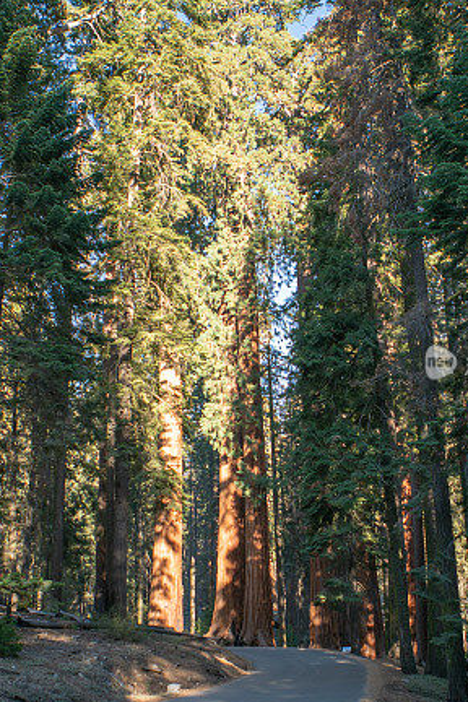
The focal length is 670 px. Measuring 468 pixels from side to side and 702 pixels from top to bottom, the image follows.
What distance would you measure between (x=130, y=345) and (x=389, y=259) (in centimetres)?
669

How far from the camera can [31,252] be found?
1114 cm

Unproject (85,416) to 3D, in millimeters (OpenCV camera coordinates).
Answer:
(-3342, 1490, 15102)

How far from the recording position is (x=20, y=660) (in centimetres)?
967

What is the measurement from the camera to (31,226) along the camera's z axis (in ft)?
38.5

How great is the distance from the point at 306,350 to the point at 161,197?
599 cm

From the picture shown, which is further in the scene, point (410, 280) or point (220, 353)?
point (220, 353)

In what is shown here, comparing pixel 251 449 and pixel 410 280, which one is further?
pixel 251 449

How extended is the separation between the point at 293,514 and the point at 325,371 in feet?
35.4

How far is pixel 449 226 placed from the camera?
9.99m

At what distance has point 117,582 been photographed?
15340 mm

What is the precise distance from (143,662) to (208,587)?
45.1 metres

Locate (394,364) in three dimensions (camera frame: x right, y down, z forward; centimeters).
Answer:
(342, 30, 1414)

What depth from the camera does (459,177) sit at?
9381 mm

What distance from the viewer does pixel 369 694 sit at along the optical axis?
9460 mm

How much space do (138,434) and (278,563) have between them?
70.7 ft

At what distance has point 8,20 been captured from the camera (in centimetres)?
1218

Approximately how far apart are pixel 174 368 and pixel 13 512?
1542cm

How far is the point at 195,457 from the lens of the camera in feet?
163

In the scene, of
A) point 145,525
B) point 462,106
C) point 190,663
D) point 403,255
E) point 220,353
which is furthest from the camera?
point 145,525

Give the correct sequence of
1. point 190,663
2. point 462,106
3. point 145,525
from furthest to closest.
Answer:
point 145,525 → point 190,663 → point 462,106

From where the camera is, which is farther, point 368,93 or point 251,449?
point 251,449

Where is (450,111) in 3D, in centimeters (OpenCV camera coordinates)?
(334, -368, 1024)
